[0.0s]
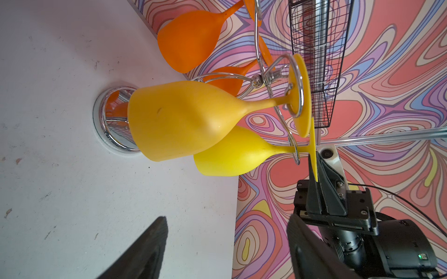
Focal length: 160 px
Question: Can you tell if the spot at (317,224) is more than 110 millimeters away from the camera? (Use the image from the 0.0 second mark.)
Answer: yes

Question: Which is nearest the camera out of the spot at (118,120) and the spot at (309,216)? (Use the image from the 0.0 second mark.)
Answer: the spot at (309,216)

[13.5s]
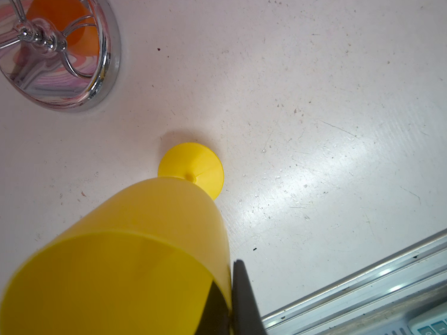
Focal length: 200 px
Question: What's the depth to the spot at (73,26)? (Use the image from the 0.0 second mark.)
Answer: 297 millimeters

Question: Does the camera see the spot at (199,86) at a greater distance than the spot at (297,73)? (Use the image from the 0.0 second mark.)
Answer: yes

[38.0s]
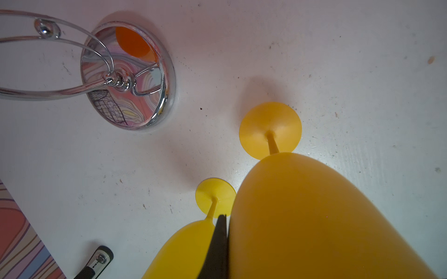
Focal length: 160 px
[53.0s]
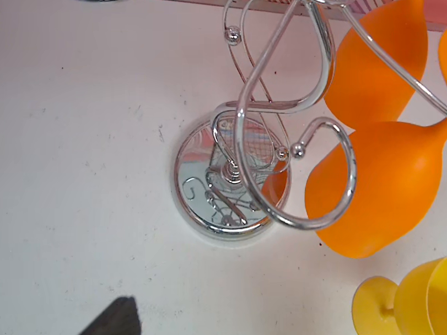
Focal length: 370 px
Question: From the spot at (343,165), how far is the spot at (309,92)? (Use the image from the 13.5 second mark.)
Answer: 92 millimeters

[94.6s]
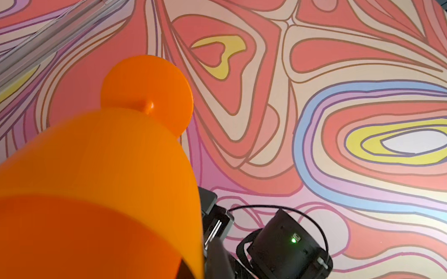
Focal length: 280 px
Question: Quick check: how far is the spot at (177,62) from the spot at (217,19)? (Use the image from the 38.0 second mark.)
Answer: 77 millimeters

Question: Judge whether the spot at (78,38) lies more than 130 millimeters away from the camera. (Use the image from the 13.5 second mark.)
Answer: yes

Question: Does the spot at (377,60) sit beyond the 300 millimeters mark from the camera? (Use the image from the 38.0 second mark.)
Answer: no

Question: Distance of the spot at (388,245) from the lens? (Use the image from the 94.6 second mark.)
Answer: 563 millimeters

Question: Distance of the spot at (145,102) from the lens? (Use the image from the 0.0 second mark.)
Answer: 162 millimeters

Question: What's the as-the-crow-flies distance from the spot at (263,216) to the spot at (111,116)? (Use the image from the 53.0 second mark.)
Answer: 225 millimeters

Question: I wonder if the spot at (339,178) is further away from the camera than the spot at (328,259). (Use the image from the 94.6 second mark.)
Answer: yes

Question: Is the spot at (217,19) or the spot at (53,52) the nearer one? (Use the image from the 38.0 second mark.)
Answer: the spot at (217,19)

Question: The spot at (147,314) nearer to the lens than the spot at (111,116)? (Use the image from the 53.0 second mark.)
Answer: yes

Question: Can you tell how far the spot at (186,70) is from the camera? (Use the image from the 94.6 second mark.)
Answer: 545 millimeters

